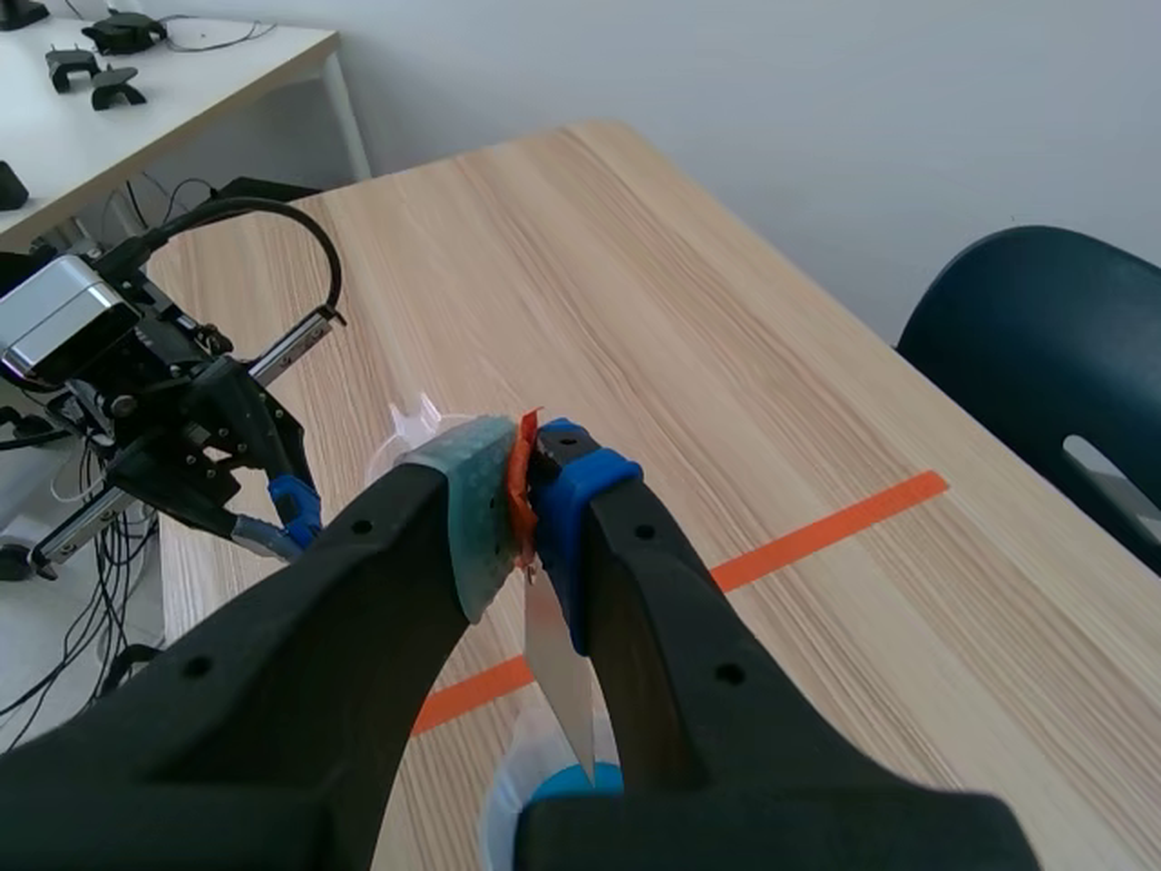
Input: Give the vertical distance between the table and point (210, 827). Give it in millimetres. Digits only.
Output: 374
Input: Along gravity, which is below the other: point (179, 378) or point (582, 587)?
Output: point (179, 378)
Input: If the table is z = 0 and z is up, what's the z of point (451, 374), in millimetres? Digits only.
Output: 0
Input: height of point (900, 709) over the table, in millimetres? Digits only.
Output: 0
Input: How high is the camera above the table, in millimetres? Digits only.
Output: 421
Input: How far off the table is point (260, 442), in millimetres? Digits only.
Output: 203
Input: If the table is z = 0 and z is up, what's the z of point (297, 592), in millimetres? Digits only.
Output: 357
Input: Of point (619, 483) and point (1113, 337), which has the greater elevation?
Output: point (619, 483)
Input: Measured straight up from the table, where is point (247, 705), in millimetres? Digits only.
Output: 362
